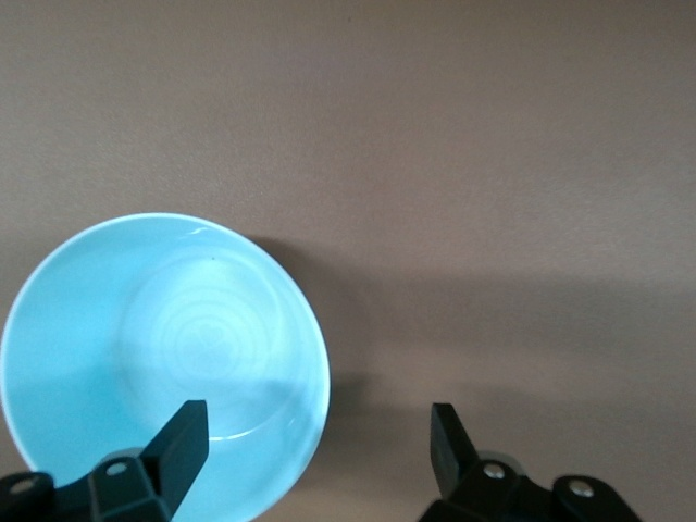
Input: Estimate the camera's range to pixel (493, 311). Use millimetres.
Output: 188 millimetres
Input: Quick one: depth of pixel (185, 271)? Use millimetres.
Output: 183 millimetres
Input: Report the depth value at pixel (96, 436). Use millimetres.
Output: 171 millimetres
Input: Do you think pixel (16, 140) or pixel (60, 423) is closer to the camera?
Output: Pixel (60, 423)
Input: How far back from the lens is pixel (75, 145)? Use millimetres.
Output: 191 millimetres
